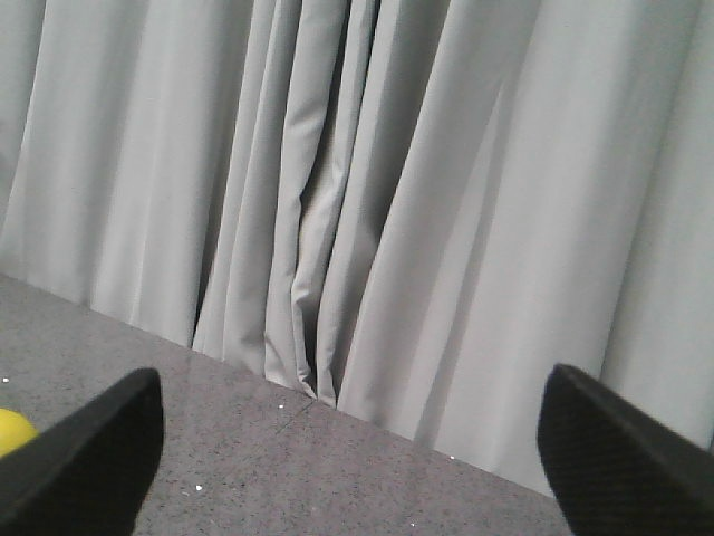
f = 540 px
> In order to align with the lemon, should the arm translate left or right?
left
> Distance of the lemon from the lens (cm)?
about 40 centimetres
